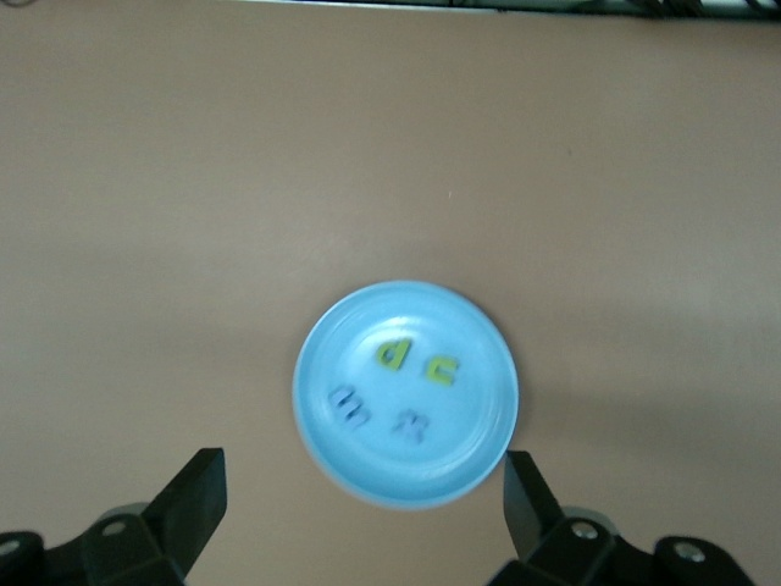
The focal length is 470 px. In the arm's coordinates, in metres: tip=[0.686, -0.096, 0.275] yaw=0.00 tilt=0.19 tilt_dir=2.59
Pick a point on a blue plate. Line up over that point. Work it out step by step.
Blue plate: pixel (405, 383)
Going straight down, the gripper lands at: (431, 369)
Offset right in the image ≈ -0.025 m
Offset up in the image ≈ -0.014 m
Image right, in the arm's axes = (cos(yaw), sin(yaw)) = (cos(0.00), sin(0.00)) = (1.000, 0.000)
Image up, in the arm's axes = (-sin(yaw), cos(yaw)) = (0.000, 1.000)
Move = offset right × image right + offset up × image up = -0.025 × (1.000, 0.000) + (-0.014) × (0.000, 1.000) = (-0.025, -0.014) m
Target = tip + move = (0.686, -0.096) + (-0.025, -0.014) = (0.661, -0.110) m
Distance to move = √((-0.025)² + (-0.014)²) = 0.029 m
Already lined up (within 0.02 m)? 0.029 ≥ 0.02, so no
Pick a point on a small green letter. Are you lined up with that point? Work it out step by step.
Small green letter: pixel (392, 353)
Going straight down, the gripper lands at: (431, 369)
Offset right in the image ≈ -0.037 m
Offset up in the image ≈ 0.015 m
Image right, in the arm's axes = (cos(yaw), sin(yaw)) = (cos(0.00), sin(0.00)) = (1.000, 0.000)
Image up, in the arm's axes = (-sin(yaw), cos(yaw)) = (0.000, 1.000)
Move = offset right × image right + offset up × image up = -0.037 × (1.000, 0.000) + 0.015 × (0.000, 1.000) = (-0.037, 0.015) m
Target = tip + move = (0.686, -0.096) + (-0.037, 0.015) = (0.649, -0.081) m
Distance to move = √((-0.037)² + 0.015²) = 0.040 m
Lined up (within 0.02 m)? 0.040 ≥ 0.02, so no
